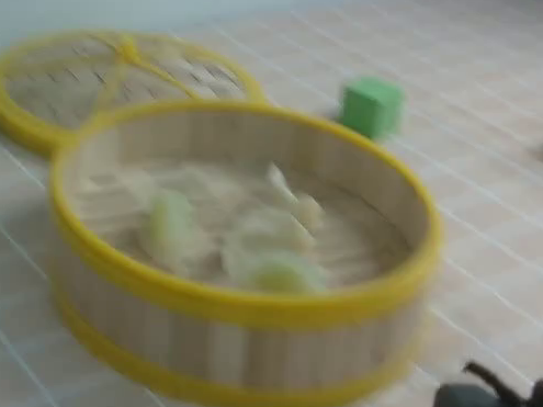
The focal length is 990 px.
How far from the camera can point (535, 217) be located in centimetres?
74.4

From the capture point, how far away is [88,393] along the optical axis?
0.488m

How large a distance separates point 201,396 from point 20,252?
0.159 metres

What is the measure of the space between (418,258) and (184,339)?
124 millimetres

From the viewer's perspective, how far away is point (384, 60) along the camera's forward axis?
3.171 feet

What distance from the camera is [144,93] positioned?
75.7 cm

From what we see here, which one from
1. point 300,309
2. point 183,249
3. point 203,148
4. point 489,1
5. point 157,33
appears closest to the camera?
point 300,309

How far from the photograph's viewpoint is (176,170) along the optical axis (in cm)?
63.3

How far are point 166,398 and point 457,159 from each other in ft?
1.286

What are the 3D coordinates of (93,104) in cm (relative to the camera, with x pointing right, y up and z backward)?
(-12.9, 7.3, -71.7)

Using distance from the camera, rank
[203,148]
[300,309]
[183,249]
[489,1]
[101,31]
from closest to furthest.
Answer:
[300,309] < [183,249] < [203,148] < [101,31] < [489,1]

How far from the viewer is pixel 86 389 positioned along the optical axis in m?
0.489

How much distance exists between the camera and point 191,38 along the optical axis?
3.058 feet

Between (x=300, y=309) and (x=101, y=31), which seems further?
(x=101, y=31)

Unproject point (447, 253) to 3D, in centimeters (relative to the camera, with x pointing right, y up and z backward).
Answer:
(11.3, -3.3, -67.4)

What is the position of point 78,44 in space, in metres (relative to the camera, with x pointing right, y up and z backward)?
(-0.157, 0.131, -0.799)

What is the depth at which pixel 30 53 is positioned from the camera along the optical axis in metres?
0.764

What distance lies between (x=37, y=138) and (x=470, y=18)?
0.612 metres

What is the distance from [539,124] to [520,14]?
0.995 feet

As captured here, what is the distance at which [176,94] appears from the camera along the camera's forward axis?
770 millimetres

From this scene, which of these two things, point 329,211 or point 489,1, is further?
point 489,1

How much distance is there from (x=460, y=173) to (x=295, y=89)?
16.7cm
